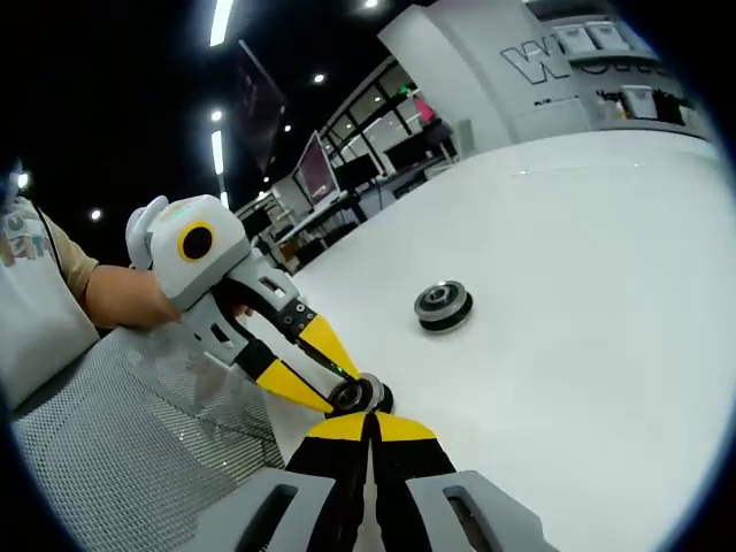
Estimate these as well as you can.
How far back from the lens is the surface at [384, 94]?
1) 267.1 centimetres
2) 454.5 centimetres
1) 267.1 centimetres
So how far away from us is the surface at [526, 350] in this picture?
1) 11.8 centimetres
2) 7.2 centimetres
1) 11.8 centimetres
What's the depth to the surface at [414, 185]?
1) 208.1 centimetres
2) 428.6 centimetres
1) 208.1 centimetres
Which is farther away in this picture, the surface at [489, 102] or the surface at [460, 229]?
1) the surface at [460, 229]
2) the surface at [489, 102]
2) the surface at [489, 102]
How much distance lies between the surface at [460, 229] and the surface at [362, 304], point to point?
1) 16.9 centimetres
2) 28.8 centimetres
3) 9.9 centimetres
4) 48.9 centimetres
1) 16.9 centimetres
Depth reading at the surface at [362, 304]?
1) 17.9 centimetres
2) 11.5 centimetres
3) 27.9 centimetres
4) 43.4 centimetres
3) 27.9 centimetres
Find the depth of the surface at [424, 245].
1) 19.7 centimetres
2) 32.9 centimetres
2) 32.9 centimetres
